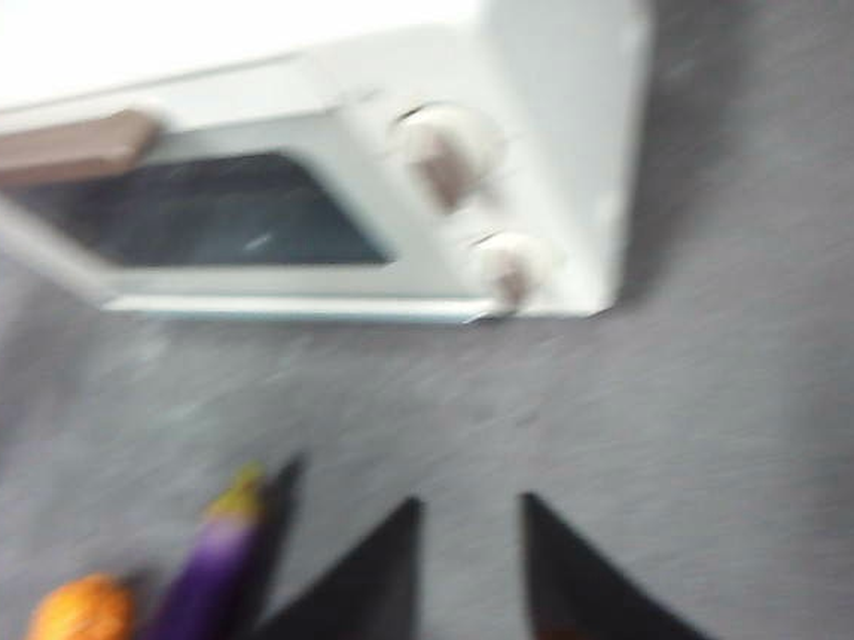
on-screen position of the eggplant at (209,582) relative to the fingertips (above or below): below
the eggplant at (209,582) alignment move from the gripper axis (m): 0.131 to the left, then 0.157 down
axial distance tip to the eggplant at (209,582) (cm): 17.0
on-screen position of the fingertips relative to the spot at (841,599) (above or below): above
